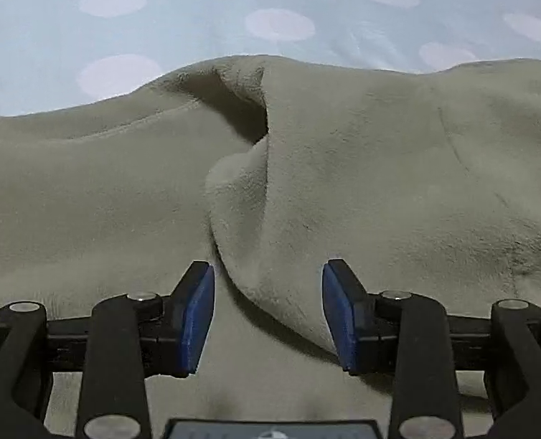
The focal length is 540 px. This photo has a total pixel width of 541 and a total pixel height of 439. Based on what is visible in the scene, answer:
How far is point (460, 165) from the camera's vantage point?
311 mm

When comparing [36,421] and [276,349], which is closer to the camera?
[36,421]

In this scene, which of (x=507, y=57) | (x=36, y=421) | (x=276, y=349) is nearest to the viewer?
(x=36, y=421)

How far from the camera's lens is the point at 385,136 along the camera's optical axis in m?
0.316

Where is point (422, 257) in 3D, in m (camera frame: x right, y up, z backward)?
(0.079, -0.021, -0.272)

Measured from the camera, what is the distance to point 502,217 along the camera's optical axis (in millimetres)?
278

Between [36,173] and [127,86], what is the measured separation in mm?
154

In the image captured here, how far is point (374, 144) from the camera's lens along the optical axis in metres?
0.310

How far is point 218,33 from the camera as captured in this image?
19.43 inches

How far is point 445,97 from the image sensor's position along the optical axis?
347 millimetres

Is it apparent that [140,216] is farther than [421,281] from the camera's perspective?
Yes

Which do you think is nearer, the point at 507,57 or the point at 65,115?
the point at 65,115

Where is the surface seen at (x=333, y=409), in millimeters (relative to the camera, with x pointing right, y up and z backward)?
(29, -88, -237)

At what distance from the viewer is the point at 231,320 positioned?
10.46 inches

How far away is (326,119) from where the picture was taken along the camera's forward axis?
0.988 feet

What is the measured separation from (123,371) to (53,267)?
0.682ft

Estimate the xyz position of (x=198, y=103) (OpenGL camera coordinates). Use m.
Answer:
(-0.052, 0.083, -0.378)

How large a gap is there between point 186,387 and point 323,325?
0.069 metres

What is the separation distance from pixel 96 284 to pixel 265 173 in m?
0.104

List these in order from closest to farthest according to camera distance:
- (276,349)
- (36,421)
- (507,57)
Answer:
(36,421)
(276,349)
(507,57)

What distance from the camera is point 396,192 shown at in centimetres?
29.5

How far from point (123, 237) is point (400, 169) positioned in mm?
164

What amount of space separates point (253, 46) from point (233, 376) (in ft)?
1.106
